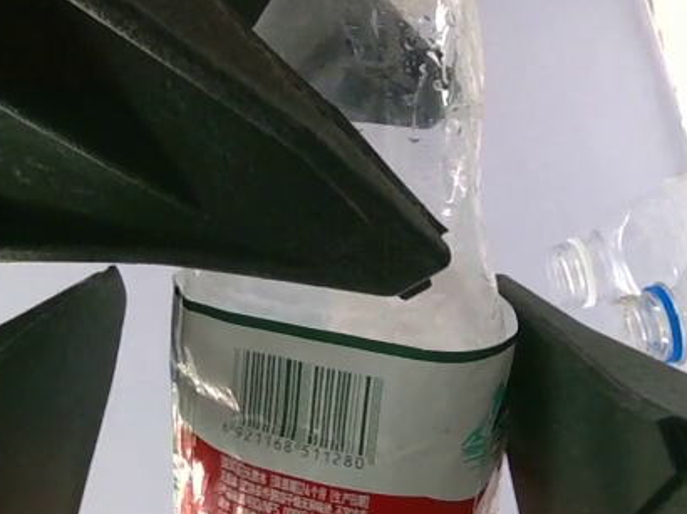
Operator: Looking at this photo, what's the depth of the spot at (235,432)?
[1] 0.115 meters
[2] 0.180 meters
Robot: [1] 0.115 meters
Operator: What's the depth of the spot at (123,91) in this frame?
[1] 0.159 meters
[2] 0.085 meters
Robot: [2] 0.085 meters
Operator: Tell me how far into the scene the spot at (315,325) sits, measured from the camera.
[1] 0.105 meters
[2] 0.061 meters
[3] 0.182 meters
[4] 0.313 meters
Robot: [1] 0.105 meters
